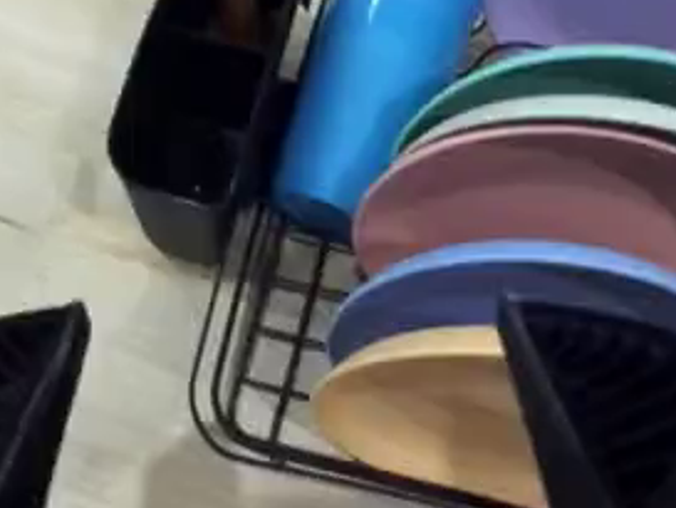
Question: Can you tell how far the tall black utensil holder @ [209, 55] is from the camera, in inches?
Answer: 15.7 inches

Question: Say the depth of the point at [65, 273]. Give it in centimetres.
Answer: 45.6 centimetres

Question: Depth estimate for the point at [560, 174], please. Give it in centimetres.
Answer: 38.6 centimetres

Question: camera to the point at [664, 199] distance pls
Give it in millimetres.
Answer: 382 millimetres

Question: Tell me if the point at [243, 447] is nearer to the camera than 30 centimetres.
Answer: nope

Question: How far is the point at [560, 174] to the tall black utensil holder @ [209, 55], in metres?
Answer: 0.160 metres

